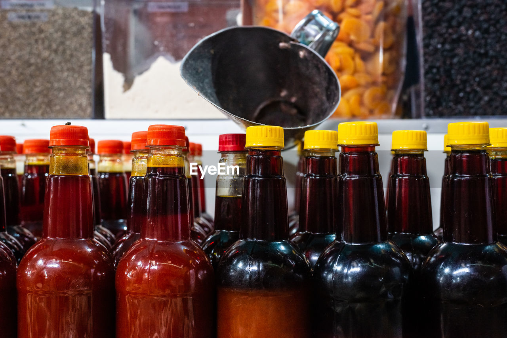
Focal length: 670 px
the metal scoop or the red plastic cap at x=69, y=135 nearer to camera
a) the red plastic cap
b) the metal scoop
a
camera to the bottle with red cap at x=227, y=196 distance pls
a) 0.323 meters
b) 1.030 meters
c) 0.181 meters
d) 0.577 meters
d
1 meter — is the point at x=504, y=282 closer than that to the camera?
a) Yes
b) No
a
Estimate how far the metal scoop at x=268, y=75 lies from the red plastic cap at x=69, y=135 in the physical scene.
a) 0.091 meters
b) 0.262 meters
c) 0.184 meters
d) 0.129 meters
b
Looking at this photo, is the point at x=199, y=262 or the point at x=284, y=95 farther from where the picture was taken?
a) the point at x=199, y=262
b) the point at x=284, y=95
b
